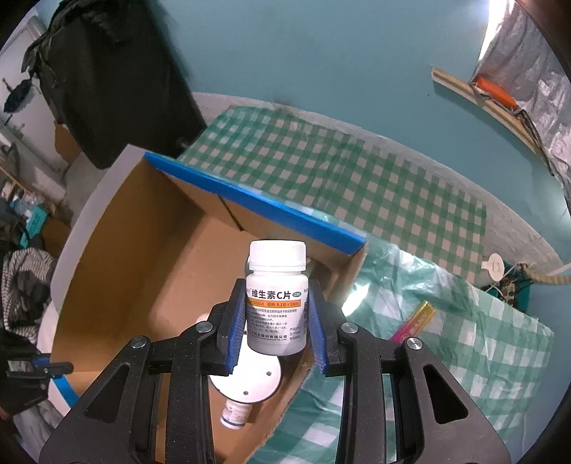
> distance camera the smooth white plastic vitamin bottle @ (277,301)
In camera coordinates, the smooth white plastic vitamin bottle @ (277,301) has a depth of 3.9 inches.
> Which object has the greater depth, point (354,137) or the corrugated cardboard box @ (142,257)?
In this photo, of point (354,137) and the corrugated cardboard box @ (142,257), the more distant one is point (354,137).
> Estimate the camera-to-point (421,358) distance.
The camera is separated from point (421,358) by 2.1 inches.
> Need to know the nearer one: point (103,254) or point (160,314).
Looking at point (103,254) and point (160,314), what sits nearer the lens is point (103,254).
